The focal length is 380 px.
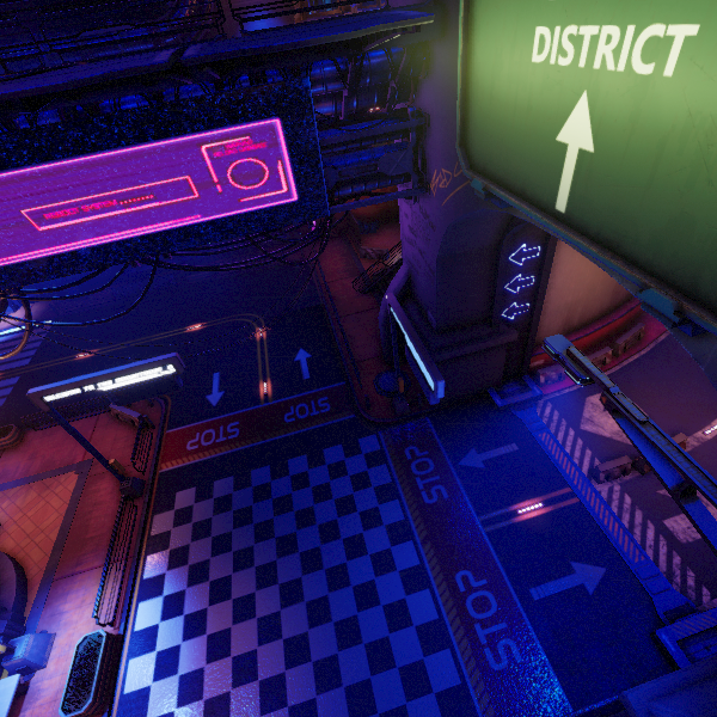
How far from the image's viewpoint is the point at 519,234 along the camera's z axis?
48.7 ft

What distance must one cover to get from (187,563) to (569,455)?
17.2 meters

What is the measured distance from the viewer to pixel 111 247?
1217 cm

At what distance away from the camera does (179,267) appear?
1459cm

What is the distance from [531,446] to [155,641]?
1706 cm

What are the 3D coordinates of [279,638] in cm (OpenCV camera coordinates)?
(-280, 992, 1381)

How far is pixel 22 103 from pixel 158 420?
16926 mm

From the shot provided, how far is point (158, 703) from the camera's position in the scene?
1301cm

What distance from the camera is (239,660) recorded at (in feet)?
44.4

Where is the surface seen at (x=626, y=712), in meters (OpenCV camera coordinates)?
(6.44, 8.48, 9.22)

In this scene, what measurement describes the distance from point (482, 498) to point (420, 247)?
11102 mm

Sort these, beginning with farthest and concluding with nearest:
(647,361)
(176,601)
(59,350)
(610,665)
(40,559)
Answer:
(59,350), (647,361), (40,559), (176,601), (610,665)

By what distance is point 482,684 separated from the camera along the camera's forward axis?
12139 millimetres

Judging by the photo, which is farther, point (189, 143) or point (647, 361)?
point (647, 361)

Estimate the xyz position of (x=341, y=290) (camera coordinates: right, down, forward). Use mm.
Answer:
(-1301, -5256, 29538)

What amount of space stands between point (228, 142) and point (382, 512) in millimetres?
14693

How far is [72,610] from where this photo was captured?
15.4 metres

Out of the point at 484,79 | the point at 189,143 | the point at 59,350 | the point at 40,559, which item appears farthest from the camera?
the point at 59,350

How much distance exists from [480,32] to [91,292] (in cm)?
1402

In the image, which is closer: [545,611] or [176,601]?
[545,611]

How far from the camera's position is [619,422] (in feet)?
12.4

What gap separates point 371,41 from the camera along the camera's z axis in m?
8.72

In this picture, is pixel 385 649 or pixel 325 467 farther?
pixel 325 467
